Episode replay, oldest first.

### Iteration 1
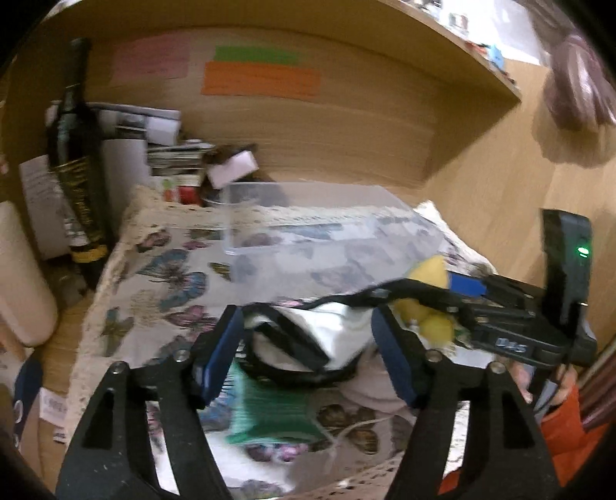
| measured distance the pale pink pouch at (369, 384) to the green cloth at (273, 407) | 67 millimeters |
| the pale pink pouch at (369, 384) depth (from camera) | 142 millimeters |
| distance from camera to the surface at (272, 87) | 338 millimeters |
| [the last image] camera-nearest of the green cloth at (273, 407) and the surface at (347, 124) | The green cloth at (273, 407) |
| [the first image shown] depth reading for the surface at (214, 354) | 74 millimeters |

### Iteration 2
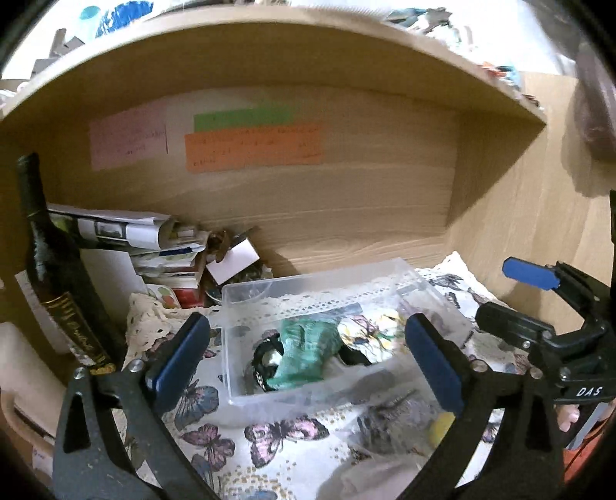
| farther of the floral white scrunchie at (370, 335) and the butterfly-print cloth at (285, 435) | The floral white scrunchie |
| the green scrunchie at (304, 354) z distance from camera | 217 millimeters |
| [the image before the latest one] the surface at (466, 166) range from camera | 411 millimeters |
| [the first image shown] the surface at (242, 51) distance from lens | 281 millimeters |
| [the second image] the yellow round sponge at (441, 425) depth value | 167 millimeters |
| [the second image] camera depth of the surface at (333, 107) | 318 millimeters |
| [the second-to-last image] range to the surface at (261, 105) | 354 millimeters |
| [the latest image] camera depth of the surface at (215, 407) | 197 millimeters |
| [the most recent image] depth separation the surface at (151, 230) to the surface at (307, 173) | 153 millimeters |
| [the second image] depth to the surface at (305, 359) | 211 millimeters |
